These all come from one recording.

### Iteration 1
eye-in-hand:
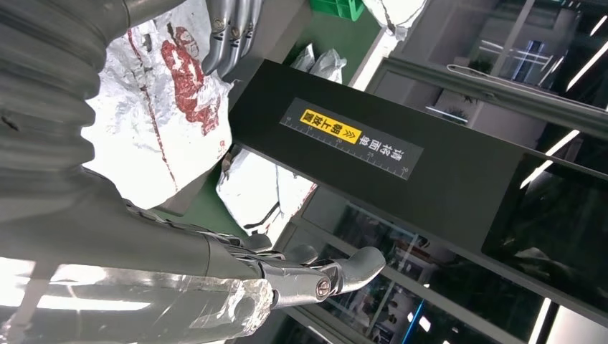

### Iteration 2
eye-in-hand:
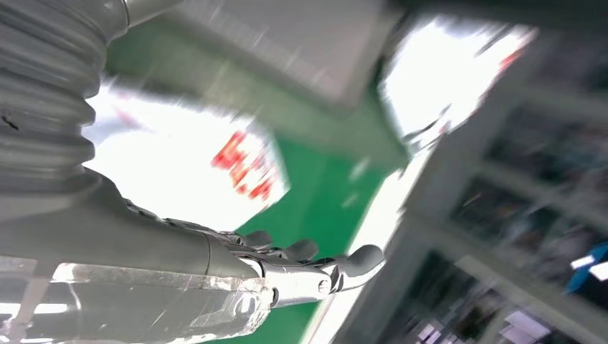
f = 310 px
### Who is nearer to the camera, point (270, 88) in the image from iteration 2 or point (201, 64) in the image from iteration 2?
Point (201, 64) in the image from iteration 2.

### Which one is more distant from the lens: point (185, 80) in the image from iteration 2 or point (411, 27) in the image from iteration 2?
Point (411, 27) in the image from iteration 2.

